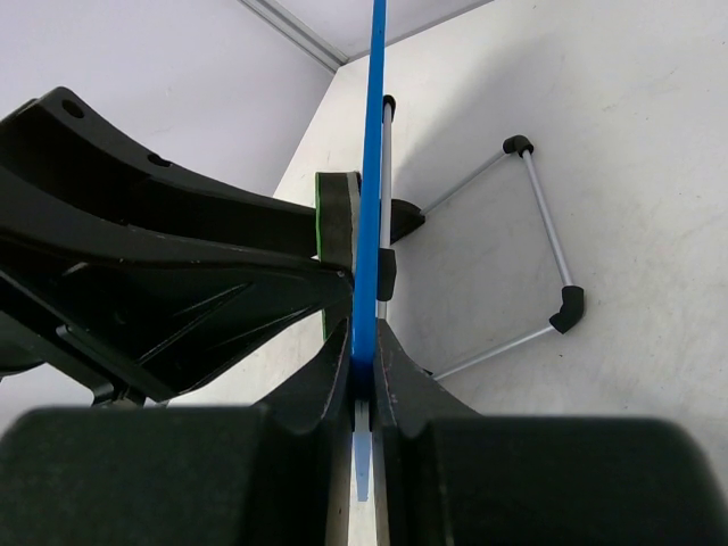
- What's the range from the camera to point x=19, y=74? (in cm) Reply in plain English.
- I'd estimate 62.3 centimeters.
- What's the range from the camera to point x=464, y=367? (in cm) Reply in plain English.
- I'd estimate 27.3 centimeters.
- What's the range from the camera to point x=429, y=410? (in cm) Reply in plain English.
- I'd estimate 7.6 centimeters.
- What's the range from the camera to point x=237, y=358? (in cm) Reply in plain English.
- I'd estimate 17.1 centimeters.
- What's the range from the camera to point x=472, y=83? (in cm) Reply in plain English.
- I'd estimate 40.6 centimeters.
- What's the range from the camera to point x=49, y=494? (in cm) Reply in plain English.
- I'd estimate 2.9 centimeters.
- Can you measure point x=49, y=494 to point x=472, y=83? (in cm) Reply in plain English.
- About 44.1 centimeters.
